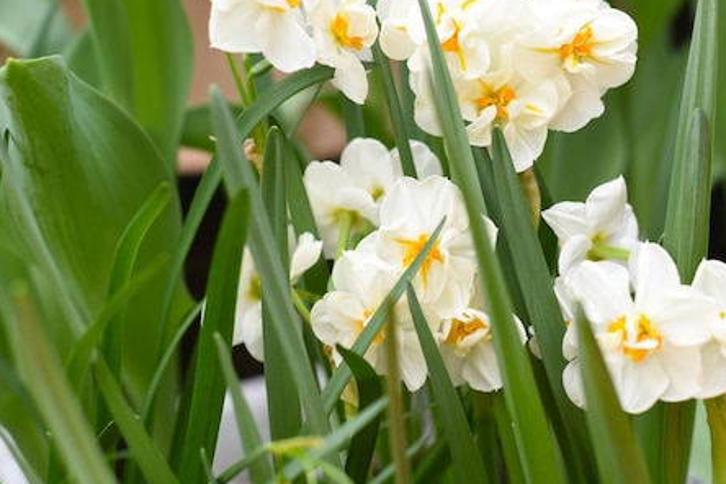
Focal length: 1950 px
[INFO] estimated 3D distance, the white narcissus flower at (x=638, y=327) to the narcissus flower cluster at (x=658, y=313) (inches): 0.3
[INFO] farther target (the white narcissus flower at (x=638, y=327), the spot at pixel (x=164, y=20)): spot at pixel (x=164, y=20)
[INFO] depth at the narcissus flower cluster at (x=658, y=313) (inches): 22.5
